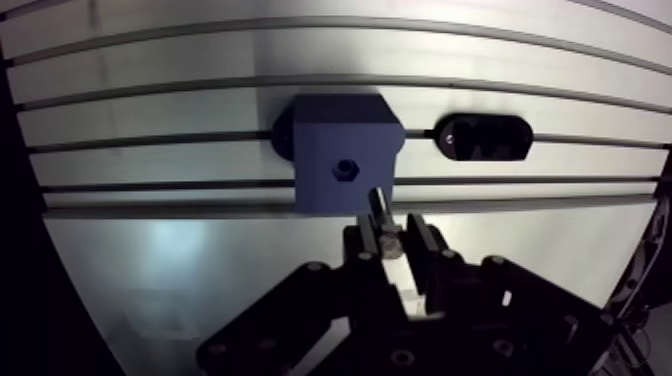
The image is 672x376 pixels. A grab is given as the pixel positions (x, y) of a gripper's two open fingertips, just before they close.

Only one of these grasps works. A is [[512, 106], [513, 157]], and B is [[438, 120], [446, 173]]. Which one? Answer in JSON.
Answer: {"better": "A", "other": "slips"}

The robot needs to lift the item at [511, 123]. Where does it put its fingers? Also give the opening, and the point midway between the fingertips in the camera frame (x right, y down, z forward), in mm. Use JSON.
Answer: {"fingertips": [[483, 163], [502, 107]], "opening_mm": 59, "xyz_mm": [162, -53, 336]}

